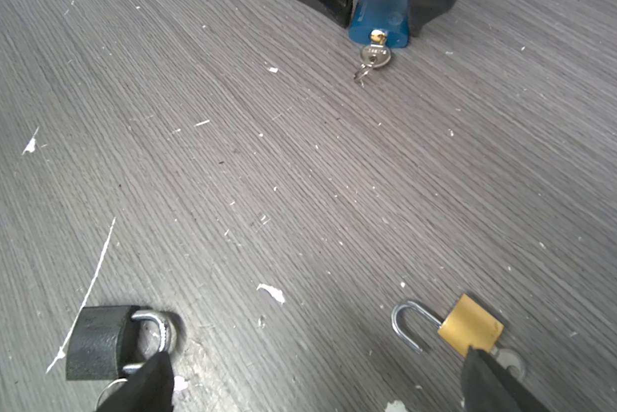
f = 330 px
Operator: If the dark grey padlock at (96, 342) rolls and bumps the key at (375, 55), does the key at (375, 55) get pushed left or right as the camera sees it?
Robot: Right
Operator: If this picture were rotated 90 degrees clockwise, which of the key at (375, 55) or the dark grey padlock at (96, 342) would be further left?
Robot: The dark grey padlock
Operator: If someone meant to list the key at (375, 55) and the dark grey padlock at (96, 342) from right to left but mistakenly went left to right, which would they name first, the dark grey padlock at (96, 342) or the key at (375, 55)?
Robot: The dark grey padlock
Operator: With a depth crop keeping only points farther than some threshold, which of the key at (375, 55) or the brass padlock at (469, 323) could be kept while the other is removed?
Robot: The key
